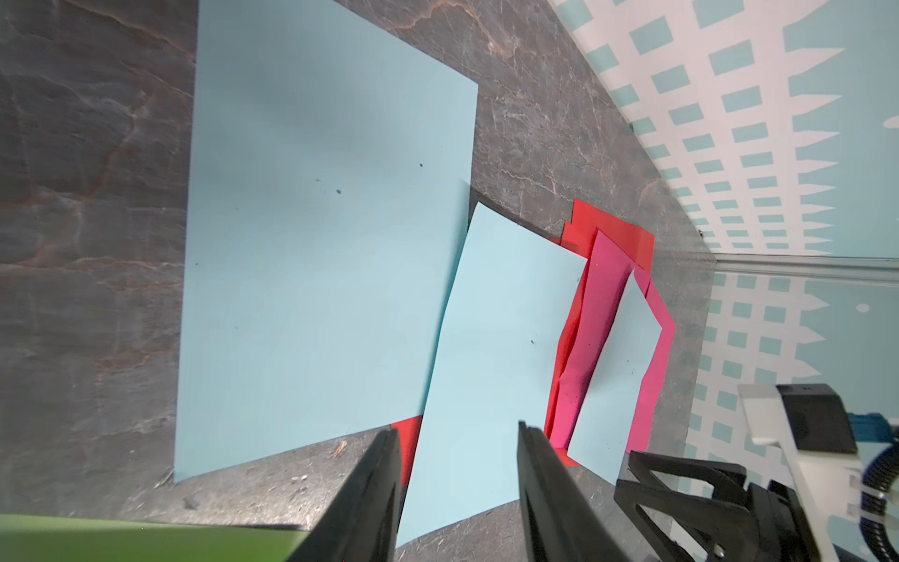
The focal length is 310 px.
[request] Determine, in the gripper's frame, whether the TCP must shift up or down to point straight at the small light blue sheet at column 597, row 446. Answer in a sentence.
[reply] In the gripper frame, the vertical direction toward the small light blue sheet at column 597, row 446 is down.
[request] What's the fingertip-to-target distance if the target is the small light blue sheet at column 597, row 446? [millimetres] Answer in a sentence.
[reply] The distance separating the small light blue sheet at column 597, row 446 from the fingertips is 347 mm.
